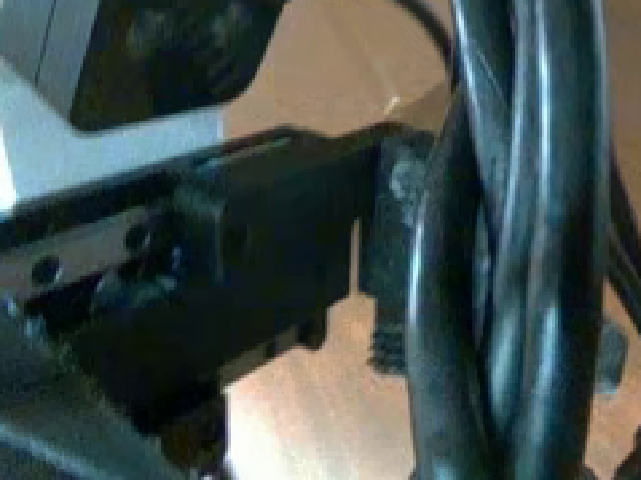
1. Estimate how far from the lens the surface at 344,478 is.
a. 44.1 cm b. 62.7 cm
b.
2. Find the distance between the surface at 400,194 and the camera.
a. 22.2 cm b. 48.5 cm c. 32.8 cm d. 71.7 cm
a.
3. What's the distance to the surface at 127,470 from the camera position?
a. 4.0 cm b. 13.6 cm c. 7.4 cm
b.
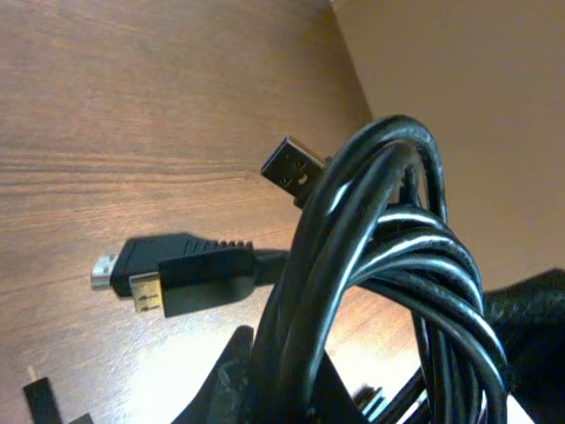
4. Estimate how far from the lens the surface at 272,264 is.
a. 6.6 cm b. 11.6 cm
b.
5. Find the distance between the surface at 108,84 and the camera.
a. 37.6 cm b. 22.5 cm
a.
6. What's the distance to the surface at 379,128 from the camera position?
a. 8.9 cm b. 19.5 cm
a.
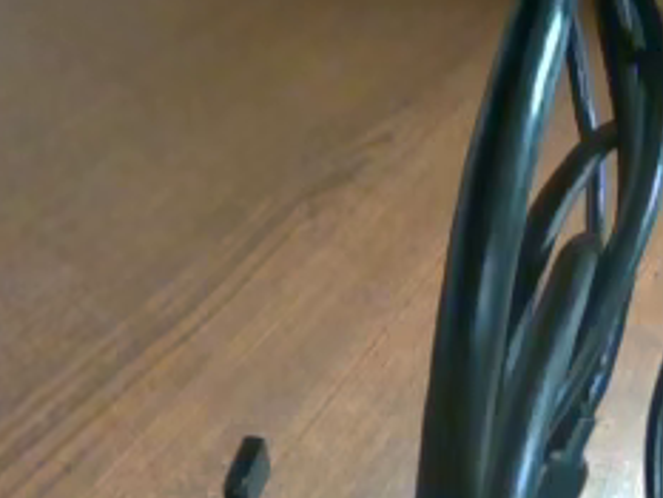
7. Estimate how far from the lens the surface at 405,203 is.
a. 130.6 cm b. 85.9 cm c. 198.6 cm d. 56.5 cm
d.
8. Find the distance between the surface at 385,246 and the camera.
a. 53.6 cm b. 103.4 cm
a.
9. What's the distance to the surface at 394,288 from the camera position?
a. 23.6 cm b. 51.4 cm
b.
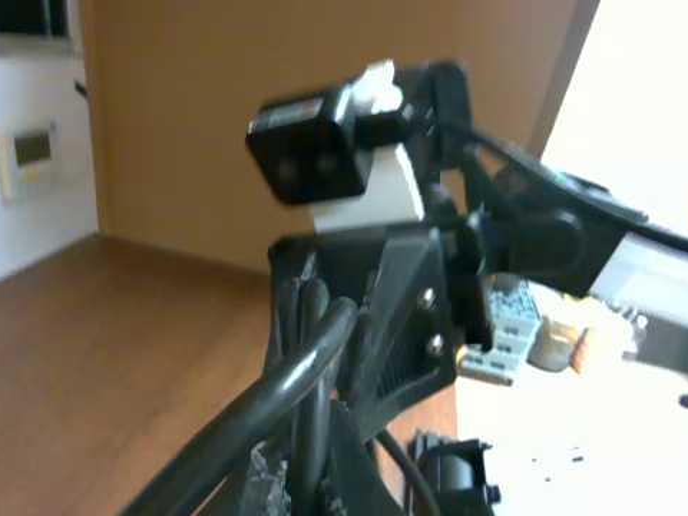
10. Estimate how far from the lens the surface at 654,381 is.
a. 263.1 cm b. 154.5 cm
a.
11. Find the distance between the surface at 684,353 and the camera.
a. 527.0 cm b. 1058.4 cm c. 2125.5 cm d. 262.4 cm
d.
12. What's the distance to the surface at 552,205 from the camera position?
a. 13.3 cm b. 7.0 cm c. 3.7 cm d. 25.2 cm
d.
